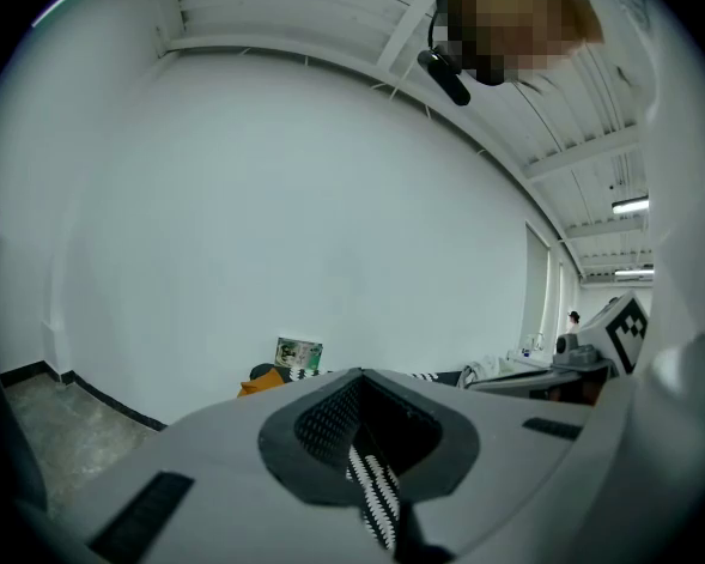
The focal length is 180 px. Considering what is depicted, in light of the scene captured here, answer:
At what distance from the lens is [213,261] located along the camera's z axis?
746mm

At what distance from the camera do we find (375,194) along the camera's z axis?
3.251ft

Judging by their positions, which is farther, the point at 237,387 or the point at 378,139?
the point at 378,139

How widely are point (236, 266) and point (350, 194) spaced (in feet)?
2.29

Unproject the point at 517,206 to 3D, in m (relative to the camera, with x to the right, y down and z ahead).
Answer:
(1.874, -0.863, 1.504)

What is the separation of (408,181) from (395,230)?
1.266 feet

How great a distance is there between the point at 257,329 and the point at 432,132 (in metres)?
1.91

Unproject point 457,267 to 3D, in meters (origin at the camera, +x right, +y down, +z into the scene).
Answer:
(0.734, -0.099, 1.141)

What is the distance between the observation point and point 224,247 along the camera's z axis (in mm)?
763

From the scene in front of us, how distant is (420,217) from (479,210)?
0.69m

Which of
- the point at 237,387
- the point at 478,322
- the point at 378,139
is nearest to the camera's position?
the point at 237,387

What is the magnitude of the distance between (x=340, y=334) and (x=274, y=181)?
34.19 inches

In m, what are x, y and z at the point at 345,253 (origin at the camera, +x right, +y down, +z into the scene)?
(-0.038, -0.149, 0.927)

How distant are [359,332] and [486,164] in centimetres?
202.9

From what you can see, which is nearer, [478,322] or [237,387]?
[237,387]

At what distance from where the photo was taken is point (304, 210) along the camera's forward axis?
34.52 inches

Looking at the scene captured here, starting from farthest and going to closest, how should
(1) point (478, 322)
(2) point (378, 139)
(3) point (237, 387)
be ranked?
(1) point (478, 322), (2) point (378, 139), (3) point (237, 387)

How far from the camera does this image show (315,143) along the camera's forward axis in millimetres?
902

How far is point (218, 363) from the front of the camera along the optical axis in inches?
28.75

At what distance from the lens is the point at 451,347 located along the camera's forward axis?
3.602 ft

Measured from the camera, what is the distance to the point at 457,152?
124.7cm

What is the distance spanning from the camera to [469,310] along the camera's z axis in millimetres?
1161

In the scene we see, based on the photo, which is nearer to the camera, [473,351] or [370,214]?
[370,214]
